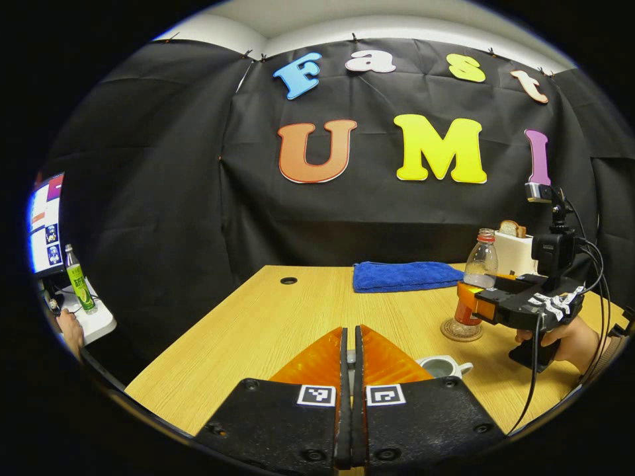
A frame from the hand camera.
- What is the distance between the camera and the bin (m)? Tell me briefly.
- I can't see the bin here.
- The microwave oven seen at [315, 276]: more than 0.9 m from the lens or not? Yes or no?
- No microwave oven in view, so I can't say.
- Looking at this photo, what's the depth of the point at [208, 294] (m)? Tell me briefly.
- Somewhere near 0.763 m.
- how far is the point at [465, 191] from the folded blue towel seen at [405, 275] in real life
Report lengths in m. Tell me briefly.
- ~0.406 m
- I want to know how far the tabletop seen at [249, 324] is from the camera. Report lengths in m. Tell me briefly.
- The camera is 0.387 m from the tabletop seen at [249, 324].
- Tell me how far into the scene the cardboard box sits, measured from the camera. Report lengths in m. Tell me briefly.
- No cardboard box in view, so I can't say.
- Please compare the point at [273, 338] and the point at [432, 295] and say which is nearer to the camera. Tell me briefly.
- The point at [273, 338].
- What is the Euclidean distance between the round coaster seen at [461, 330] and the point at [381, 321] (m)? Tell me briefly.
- Somewhere around 0.162 m.
